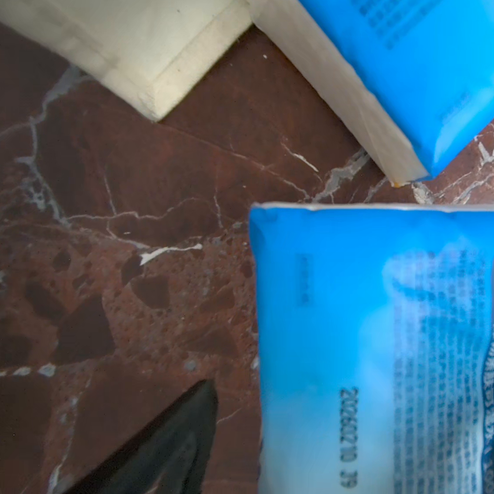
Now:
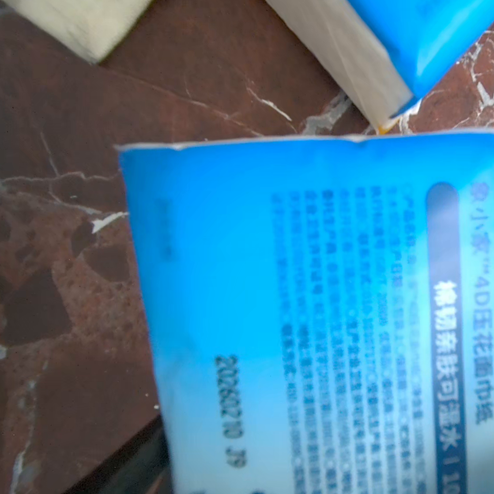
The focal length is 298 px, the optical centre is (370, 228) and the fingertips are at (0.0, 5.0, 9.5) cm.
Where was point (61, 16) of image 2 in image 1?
[134, 86]
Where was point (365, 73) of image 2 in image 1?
[389, 149]
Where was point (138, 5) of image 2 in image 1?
[196, 76]
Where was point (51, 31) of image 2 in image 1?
[125, 97]
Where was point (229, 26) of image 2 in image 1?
[269, 93]
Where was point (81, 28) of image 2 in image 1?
[149, 94]
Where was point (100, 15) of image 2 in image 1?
[165, 83]
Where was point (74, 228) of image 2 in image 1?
[125, 261]
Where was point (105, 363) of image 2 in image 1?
[141, 383]
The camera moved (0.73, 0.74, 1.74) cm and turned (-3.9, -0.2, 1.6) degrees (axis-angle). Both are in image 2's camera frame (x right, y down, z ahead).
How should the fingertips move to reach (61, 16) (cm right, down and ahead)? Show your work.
Same point in image 1: (134, 86)
Lens distortion: small
Without the rotation = (134, 86) rotated by (3.9, 0.2, -1.6) degrees = (123, 68)
Shift in x = 123 - 61 = 62 px
Pixels from centre = 123 - 370 = -247 px
Depth = (focal length · move right - pixels from centre · move ahead) / shift = (298 · 0.73 - (-247) · 1.74) / 62 = (217.54 - (-429.78)) / 62 = 647.32 / 62 = 10.4 cm
Right of the camera ≈ -10.8 cm
Down from the camera ≈ -6.9 cm
From the fingertips = (right, down, depth) - fingertips = (-10.8, -6.9, 10.4) - (0.0, 5.0, 9.5) = (-10.8, -11.9, 0.9) cm
If I closed now, would that point be between the fingertips? no
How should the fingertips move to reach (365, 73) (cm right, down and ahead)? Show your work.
Same point in image 1: (389, 149)
Lens distortion: small
Without the rotation = (389, 149) rotated by (3.9, 0.2, -1.6) degrees = (388, 126)
Shift in y = 126 - 73 = 53 px
Pixels from centre = 126 - 228 = -102 px
Depth = (focal length · move down - pixels from centre · move ahead) / shift = (298 · 0.74 - (-102) · 1.74) / 53 = (220.52 - (-177.48)) / 53 = 398 / 53 = 7.5 cm
Right of the camera ≈ -0.1 cm
Down from the camera ≈ -3.7 cm
From the fingertips = (right, down, depth) - fingertips = (-0.1, -3.7, 7.5) - (0.0, 5.0, 9.5) = (-0.1, -8.7, -2.0) cm
If I closed now, would that point be between the fingertips? no
